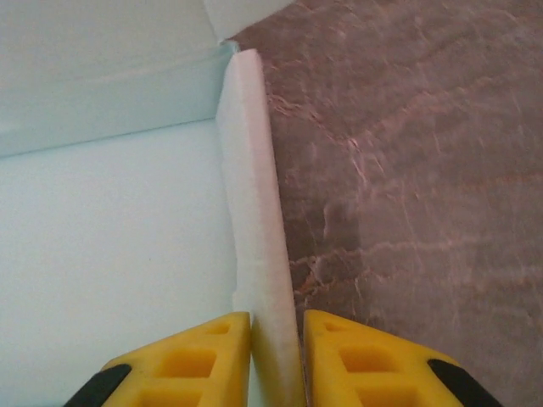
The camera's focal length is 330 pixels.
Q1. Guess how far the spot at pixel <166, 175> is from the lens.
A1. It's about 0.121 meters away.

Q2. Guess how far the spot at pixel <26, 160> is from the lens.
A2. It's about 0.129 meters away.

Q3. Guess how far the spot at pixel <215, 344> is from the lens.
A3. It's about 0.072 meters away.

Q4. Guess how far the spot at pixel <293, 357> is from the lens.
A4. It's about 0.073 meters away.

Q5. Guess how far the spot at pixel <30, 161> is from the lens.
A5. It's about 0.129 meters away.

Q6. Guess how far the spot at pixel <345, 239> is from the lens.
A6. It's about 0.116 meters away.

